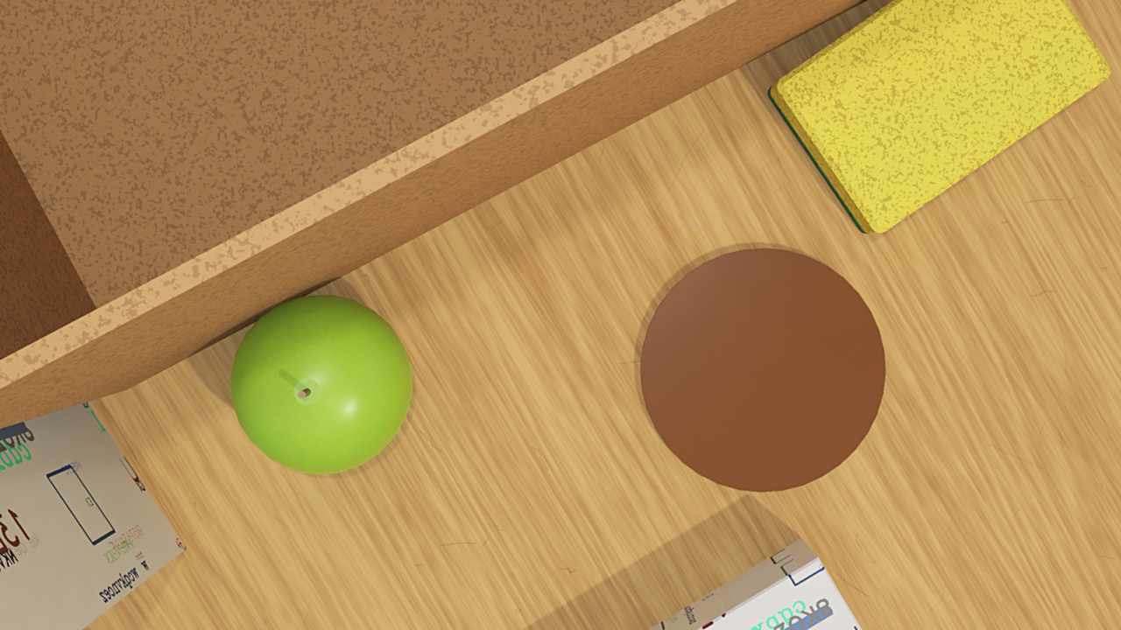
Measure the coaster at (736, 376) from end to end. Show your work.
Actual size ≈ 9.0 cm
Edge pixels: (645, 399), (881, 340)
Size in the image = √((881 - 645)² + (399 - 340)²) = 243 px
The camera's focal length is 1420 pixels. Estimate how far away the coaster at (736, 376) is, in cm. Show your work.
Distance from the camera = focal length · actual size / size in the image = 1420 · 9.0 / 243 = 52.6 cm
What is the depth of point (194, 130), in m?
0.53
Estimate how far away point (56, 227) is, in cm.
52.7
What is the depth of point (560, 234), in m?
0.53
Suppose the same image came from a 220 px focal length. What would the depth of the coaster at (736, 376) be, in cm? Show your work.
Distance from the camera = focal length · actual size / size in the image = 220 · 9.0 / 243 = 8.1 cm
